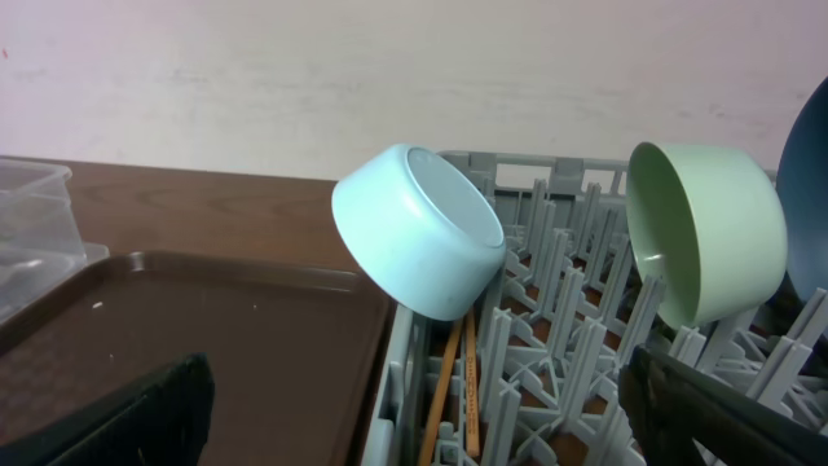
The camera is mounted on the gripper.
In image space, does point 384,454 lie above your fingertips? No.
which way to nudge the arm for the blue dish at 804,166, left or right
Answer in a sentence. Measured against the claw, the blue dish at 804,166 lies right.
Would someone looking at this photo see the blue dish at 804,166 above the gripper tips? Yes.
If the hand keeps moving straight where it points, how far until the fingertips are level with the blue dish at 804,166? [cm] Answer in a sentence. The axial distance from the jaws to the blue dish at 804,166 is 21.8 centimeters.
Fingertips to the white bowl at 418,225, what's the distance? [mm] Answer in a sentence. The white bowl at 418,225 is located 126 millimeters from the end effector's fingertips.
